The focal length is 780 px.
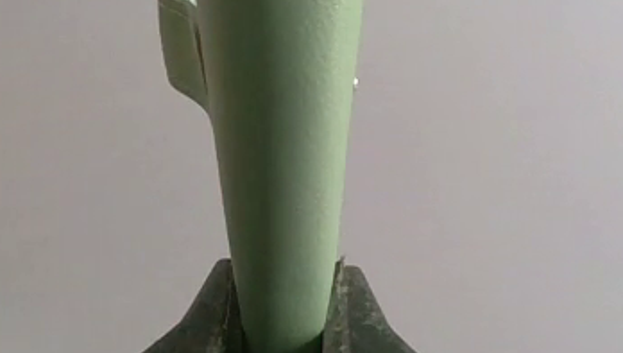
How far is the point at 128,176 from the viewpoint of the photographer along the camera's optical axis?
2.055ft

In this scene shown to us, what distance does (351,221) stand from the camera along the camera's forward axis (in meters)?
0.642

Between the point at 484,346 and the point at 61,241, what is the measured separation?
37.1 cm

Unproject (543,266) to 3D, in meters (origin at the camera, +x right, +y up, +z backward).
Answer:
(0.201, -0.077, -0.664)

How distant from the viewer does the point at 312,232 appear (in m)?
0.098

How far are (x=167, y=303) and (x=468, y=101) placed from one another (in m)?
0.300

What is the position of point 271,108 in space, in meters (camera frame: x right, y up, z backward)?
(-0.004, 0.008, -0.086)

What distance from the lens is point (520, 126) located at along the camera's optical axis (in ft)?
2.075

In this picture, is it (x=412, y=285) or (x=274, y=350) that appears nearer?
(x=274, y=350)

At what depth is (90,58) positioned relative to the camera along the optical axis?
0.603 metres

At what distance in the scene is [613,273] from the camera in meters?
0.671

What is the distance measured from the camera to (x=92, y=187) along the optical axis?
626mm

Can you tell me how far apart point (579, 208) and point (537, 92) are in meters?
0.109

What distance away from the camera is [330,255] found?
4.07 inches

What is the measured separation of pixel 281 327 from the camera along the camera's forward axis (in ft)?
0.345

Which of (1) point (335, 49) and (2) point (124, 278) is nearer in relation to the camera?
(1) point (335, 49)

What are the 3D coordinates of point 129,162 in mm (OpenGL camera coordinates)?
(-145, 11, -624)

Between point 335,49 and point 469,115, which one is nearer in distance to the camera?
point 335,49

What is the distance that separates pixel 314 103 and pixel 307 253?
22 millimetres

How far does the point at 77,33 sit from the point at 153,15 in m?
0.059

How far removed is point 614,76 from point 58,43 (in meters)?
0.443
